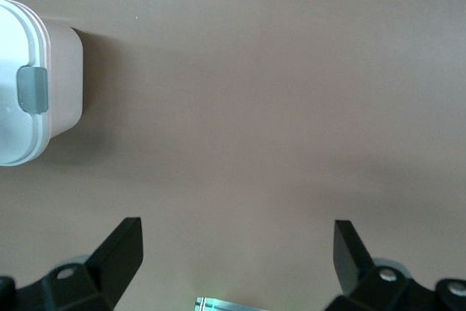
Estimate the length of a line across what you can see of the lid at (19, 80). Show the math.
Physical span ~ 22.6 cm
Edges: (19, 4), (19, 163)
Apparent span = 163 - 4 = 159 px
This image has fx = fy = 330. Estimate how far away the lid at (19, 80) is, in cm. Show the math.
Distance = focal length * physical span / apparent span = 330 * 22.6 / 159 = 46.9 cm
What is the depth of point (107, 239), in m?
0.142
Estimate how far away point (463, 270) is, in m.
0.643
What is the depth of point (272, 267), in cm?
65.5
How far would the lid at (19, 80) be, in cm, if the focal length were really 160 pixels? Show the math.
Distance = focal length * physical span / apparent span = 160 * 22.6 / 159 = 22.7 cm
